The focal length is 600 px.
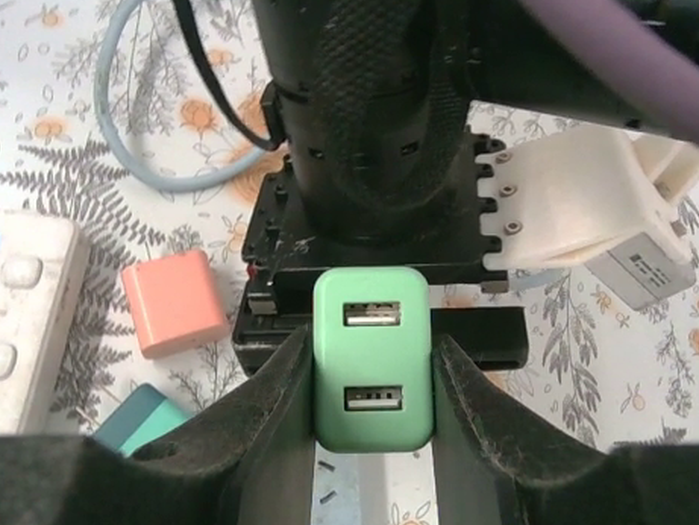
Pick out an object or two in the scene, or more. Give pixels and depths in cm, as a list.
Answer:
- mint-green two-port plastic plug (369, 334): 12.7 cm

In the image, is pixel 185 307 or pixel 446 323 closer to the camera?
pixel 446 323

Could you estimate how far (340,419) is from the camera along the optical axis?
12.4 cm

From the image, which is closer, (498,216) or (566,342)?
(498,216)

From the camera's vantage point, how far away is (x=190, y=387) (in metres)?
0.30

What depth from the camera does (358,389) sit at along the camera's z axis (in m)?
0.13

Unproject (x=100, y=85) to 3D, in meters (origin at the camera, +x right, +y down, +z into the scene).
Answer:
(-0.132, -0.094, 0.325)

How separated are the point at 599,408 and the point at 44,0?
0.41m

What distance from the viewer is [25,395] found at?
10.21 inches

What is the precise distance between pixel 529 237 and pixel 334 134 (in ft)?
0.25

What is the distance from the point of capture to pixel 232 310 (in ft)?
1.05

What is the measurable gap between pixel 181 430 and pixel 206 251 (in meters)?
0.25

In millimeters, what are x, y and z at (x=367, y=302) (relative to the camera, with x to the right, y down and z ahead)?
(4, 9, 128)

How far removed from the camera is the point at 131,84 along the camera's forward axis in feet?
1.19

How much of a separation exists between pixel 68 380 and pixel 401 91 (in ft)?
0.74

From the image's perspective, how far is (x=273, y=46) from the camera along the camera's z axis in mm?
158

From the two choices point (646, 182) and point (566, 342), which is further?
point (566, 342)

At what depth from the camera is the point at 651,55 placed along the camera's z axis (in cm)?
6.8
